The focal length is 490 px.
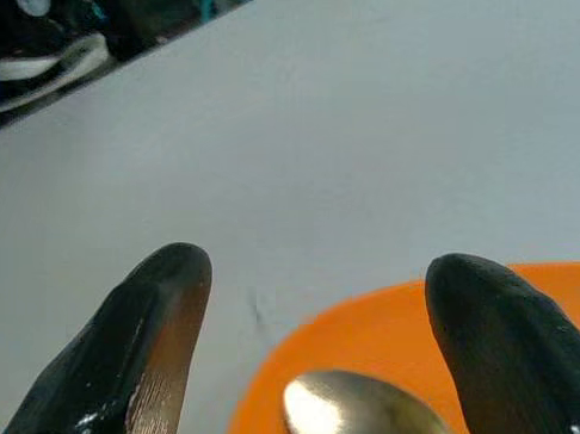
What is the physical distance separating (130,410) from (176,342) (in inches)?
0.75

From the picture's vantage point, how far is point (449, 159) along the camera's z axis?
0.279m

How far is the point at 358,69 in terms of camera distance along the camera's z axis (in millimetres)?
392

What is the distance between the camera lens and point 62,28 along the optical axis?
0.808m

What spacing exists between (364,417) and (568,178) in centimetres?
15.7

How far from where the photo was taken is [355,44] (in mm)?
426

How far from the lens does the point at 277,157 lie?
0.345 meters

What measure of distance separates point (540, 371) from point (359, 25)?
43.3 centimetres

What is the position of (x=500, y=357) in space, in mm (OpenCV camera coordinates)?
(31, 21, 72)

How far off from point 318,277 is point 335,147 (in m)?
0.112

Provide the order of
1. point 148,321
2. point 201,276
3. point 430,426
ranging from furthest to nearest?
point 430,426
point 201,276
point 148,321

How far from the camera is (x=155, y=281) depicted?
7.9cm

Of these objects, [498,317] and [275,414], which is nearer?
[498,317]

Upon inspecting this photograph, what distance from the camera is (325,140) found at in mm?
339

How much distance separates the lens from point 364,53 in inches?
16.12

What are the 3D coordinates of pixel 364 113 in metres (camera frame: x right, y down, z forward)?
(0.052, -0.072, 0.344)

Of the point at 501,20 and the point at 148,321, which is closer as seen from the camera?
the point at 148,321

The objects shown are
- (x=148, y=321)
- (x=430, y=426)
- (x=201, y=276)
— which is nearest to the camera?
(x=148, y=321)

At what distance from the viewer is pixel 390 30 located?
42.0 centimetres

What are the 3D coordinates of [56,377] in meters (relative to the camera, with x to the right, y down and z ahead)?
(-0.031, 0.021, 0.062)
